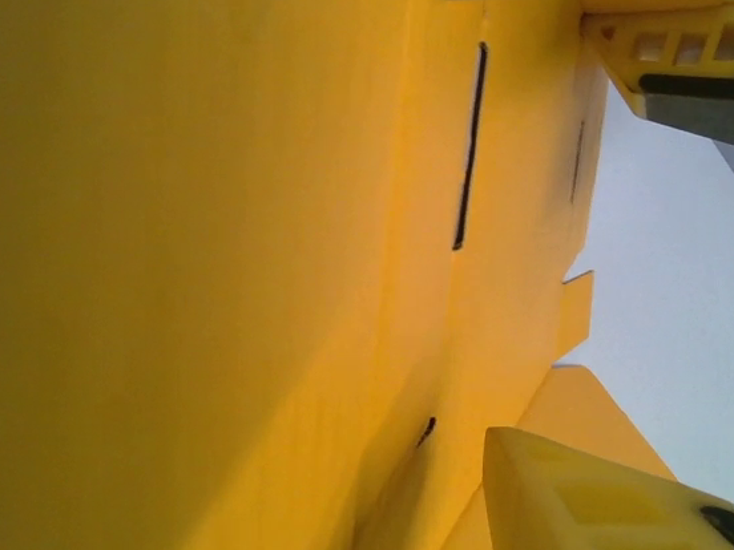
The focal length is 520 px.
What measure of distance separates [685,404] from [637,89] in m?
0.230

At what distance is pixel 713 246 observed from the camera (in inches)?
17.43

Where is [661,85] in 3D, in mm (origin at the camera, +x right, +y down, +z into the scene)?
(87, -56, 151)

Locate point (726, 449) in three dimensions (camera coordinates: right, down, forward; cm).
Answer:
(22.4, 10.9, 32.1)

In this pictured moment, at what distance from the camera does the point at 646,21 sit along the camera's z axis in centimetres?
14.9

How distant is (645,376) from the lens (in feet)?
0.961

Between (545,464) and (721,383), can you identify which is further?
(721,383)

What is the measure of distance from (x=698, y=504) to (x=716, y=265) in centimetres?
44.9

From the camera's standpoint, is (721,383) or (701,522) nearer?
(701,522)

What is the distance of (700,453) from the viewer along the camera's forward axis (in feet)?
0.978

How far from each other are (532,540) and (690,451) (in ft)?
0.953

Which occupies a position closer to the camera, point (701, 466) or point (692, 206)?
point (701, 466)

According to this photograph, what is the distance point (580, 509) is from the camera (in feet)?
0.232

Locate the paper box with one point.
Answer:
[193, 265]

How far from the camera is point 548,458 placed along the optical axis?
76 mm

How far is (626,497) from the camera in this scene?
68 mm

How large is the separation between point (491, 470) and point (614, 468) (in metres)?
0.020

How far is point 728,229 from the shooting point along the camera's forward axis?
484mm
